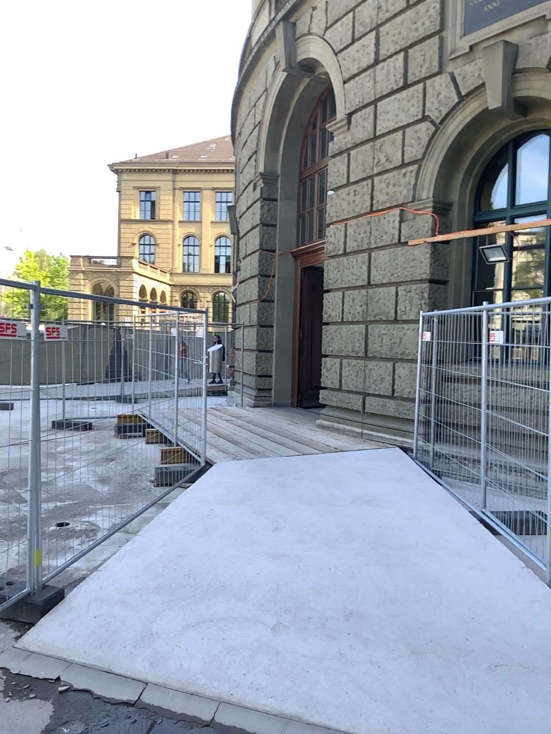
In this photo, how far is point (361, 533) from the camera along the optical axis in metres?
4.72

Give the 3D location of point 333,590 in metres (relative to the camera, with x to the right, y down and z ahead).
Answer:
(0.36, 1.44, 3.80)

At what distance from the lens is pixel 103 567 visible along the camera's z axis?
409cm

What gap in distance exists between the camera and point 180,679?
9.60ft

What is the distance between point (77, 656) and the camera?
3053 mm

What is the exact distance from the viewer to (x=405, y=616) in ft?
11.5

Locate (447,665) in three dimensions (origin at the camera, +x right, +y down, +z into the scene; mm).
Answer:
(860, 1522, 3031)

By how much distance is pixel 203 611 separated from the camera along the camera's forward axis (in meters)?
3.54

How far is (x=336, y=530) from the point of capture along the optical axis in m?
4.77

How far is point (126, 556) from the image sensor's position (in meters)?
4.21

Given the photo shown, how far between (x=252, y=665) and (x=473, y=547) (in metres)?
2.17

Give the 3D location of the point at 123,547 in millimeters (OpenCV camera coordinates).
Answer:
(-1094, 1369, 4426)

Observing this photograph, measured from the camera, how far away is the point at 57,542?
464 centimetres

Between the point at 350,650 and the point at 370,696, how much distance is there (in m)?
0.35
